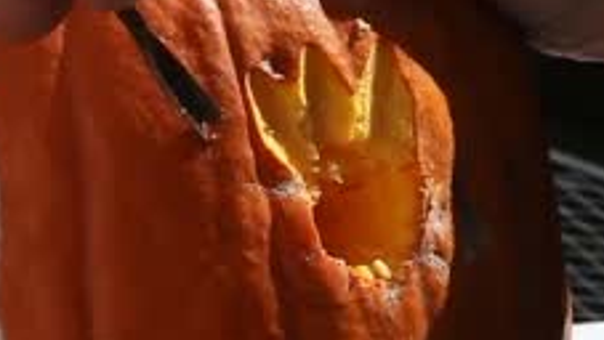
1. Range to the carved triangular eye hole located at (347, 152)? A rough figure will do. Say it as you would aloud.
one thousand forty-five millimetres
2. Is distance camera to the spot at pixel (230, 290) smaller than 730 millimetres? True or false?
false
3. How far does the spot at pixel (86, 147) lie from the point of view of this shot? A rough figure will do. Say it as you would aloud.
one thousand thirteen millimetres
4. Depth to the spot at pixel (230, 102), please. A rough figure will do. Say it as you would aloud.
one thousand twenty-two millimetres
5. How far is the spot at pixel (99, 152) from where the picture was taken? A rough figure will do. Say it as you would aloud.
one thousand eight millimetres
